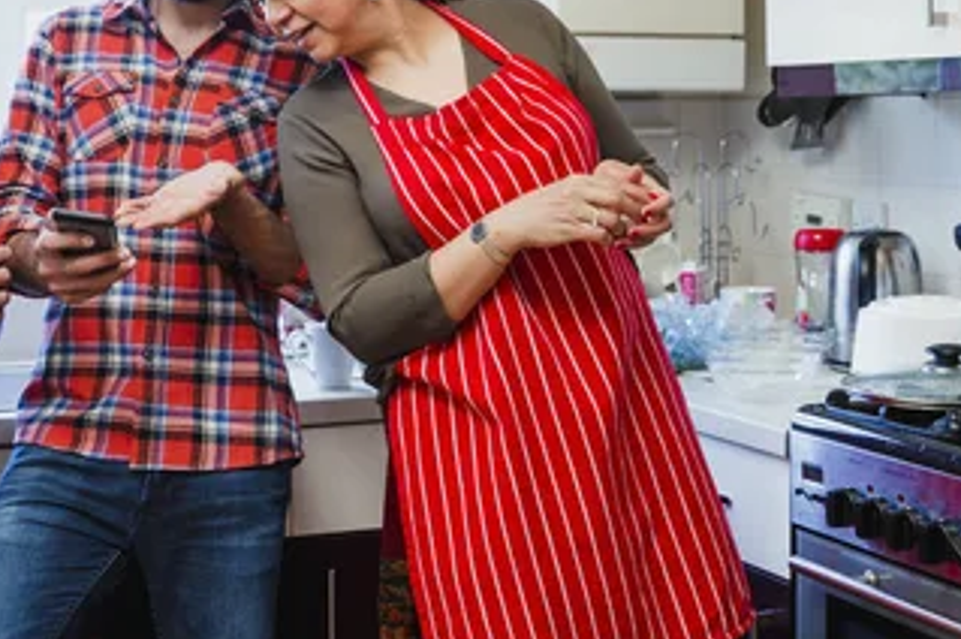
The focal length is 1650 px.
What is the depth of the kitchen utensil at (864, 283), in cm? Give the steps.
Edges: (863, 228), (848, 367)
Actual size ~ 24.1 cm
Apparent size = sqrt((863 - 848)**2 + (367 - 228)**2) = 140 px
Depth = focal length * actual size / apparent size = 1650 * 24.1 / 140 = 284.0 cm
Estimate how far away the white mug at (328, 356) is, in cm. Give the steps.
Edges: (320, 322), (325, 391)
Actual size ~ 10.9 cm
Apparent size = sqrt((325 - 320)**2 + (391 - 322)**2) = 69 px
Depth = focal length * actual size / apparent size = 1650 * 10.9 / 69 = 260.7 cm
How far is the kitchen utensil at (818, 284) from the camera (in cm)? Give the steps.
Edges: (821, 224), (803, 330)
Actual size ~ 21.0 cm
Apparent size = sqrt((821 - 803)**2 + (330 - 224)**2) = 108 px
Depth = focal length * actual size / apparent size = 1650 * 21.0 / 108 = 320.8 cm
